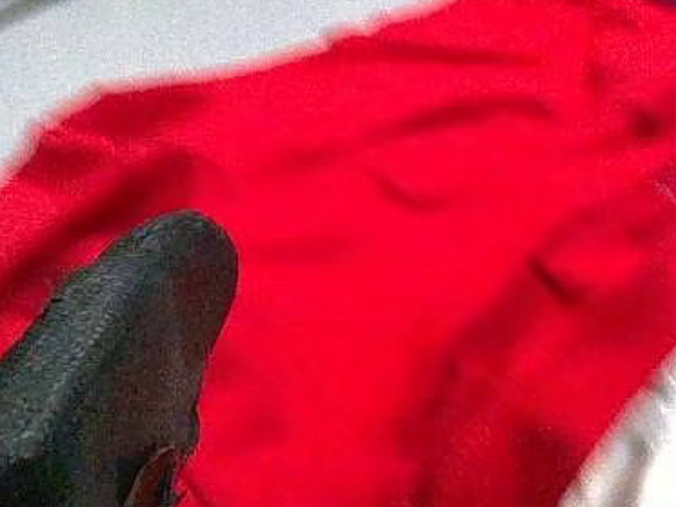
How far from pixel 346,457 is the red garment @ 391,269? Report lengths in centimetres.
5.2cm
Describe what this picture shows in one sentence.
A wrinkled piece of bright red fabric lies spread over a whitish surface, with a dark, rounded gripper finger reaching in from the lower left.
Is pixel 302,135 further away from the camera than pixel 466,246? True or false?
true
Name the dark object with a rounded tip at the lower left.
Probably a gripper finger
